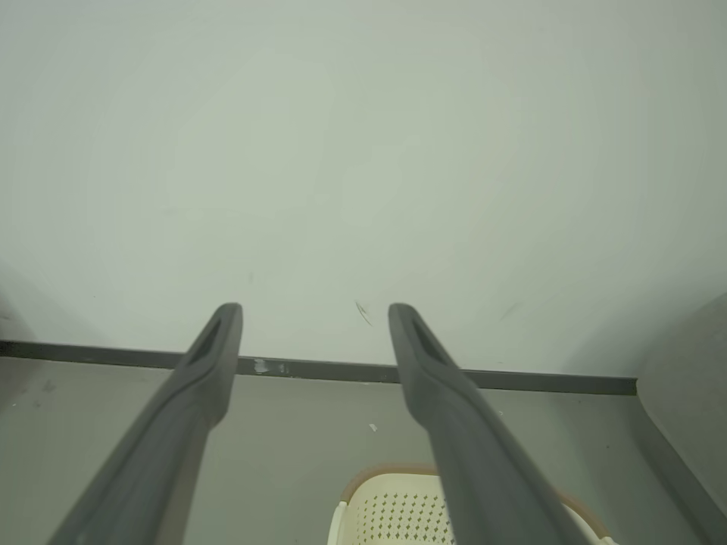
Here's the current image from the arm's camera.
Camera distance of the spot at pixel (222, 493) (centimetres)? 53.3 cm
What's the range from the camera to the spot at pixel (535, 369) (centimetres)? 74.6 cm
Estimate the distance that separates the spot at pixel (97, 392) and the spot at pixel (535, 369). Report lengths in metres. 0.838 m
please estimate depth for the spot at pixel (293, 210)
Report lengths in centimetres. 56.9 cm
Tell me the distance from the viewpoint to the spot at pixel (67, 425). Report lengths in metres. 0.588 m
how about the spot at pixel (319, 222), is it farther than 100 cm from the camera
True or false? false
